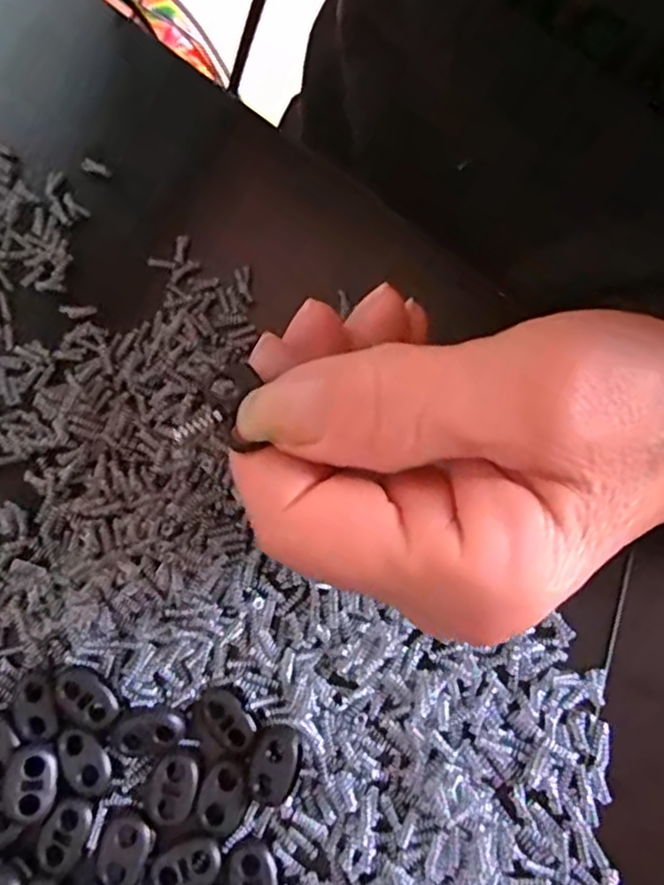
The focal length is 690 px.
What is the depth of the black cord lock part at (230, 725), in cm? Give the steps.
Edges: (208, 689), (245, 752)
Physical span ≈ 2.2 cm
Apparent span = √((245 − 208)² + (752 − 689)²) = 73 px
Distance from the camera = focal length × physical span / apparent span = 690 × 2.2 / 73 = 20.8 cm
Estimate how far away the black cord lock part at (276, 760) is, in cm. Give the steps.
Edges: (280, 724), (267, 805)
Physical span ≈ 2.4 cm
Apparent span = √((280 − 267)² + (805 − 724)²) = 82 px
Distance from the camera = focal length × physical span / apparent span = 690 × 2.4 / 82 = 20.2 cm
